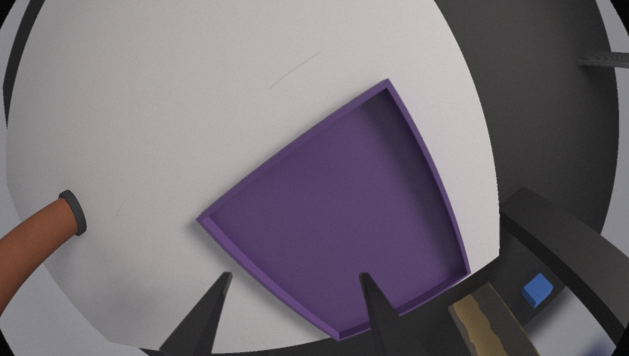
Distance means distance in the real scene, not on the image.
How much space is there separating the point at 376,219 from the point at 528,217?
134.8 centimetres

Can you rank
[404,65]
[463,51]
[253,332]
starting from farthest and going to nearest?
1. [463,51]
2. [253,332]
3. [404,65]

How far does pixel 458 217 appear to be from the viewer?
0.701 feet

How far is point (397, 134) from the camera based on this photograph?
0.597 ft

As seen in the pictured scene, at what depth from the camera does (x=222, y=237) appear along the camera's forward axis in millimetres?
211

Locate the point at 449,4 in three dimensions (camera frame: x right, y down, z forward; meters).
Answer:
(0.686, -0.878, 0.689)

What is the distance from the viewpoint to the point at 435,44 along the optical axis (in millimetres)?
155

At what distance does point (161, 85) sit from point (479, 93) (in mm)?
1269

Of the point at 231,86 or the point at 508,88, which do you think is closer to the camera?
the point at 231,86

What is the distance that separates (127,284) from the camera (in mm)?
273

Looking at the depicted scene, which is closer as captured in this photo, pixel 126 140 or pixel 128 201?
pixel 126 140

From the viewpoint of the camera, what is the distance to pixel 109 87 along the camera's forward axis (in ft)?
0.532

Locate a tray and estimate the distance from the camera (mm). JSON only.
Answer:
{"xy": [345, 217], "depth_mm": 209}

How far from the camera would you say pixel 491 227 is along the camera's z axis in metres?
0.221

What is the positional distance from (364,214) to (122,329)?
84.0 centimetres

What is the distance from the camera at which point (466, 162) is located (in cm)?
19.2

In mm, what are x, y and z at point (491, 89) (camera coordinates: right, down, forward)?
(956, -480, 823)

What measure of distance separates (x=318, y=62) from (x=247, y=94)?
6.8 cm
